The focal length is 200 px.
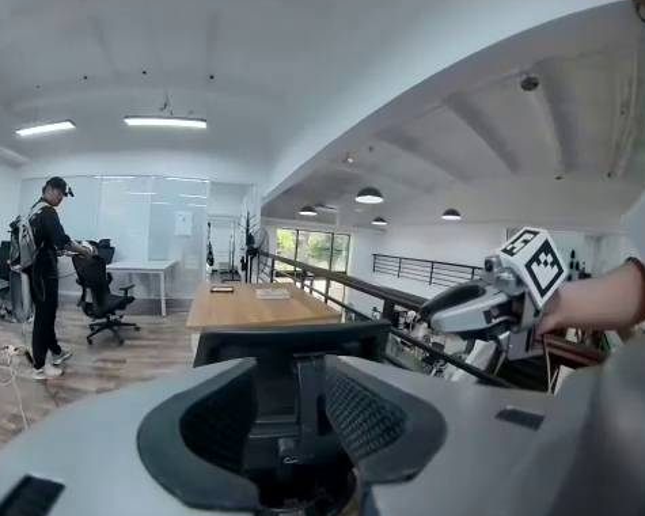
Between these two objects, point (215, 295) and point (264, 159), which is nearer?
point (215, 295)

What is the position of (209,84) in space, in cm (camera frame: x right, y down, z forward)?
(-158.5, -265.8, 225.6)

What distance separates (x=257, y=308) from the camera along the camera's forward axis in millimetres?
1333

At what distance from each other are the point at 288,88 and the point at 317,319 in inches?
130.14

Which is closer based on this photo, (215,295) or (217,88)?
(215,295)

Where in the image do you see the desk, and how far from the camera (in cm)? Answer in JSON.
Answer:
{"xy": [254, 307], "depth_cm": 134.3}

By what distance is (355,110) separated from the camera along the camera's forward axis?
1408 millimetres

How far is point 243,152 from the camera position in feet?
11.98

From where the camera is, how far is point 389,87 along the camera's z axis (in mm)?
1094

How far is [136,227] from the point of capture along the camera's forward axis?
274.5 cm

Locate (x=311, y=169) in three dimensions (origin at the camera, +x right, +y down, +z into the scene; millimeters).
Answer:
(-111, -1068, 2350)

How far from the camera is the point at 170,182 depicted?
9.825 ft

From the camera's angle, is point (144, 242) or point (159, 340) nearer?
point (159, 340)

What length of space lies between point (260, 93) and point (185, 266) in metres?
3.31

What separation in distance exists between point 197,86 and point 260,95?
98.9 cm

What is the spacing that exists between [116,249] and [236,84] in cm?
348.0

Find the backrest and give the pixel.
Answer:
[291, 345]

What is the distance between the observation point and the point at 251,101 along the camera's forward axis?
2.79 meters

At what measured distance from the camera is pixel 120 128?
90.94 inches
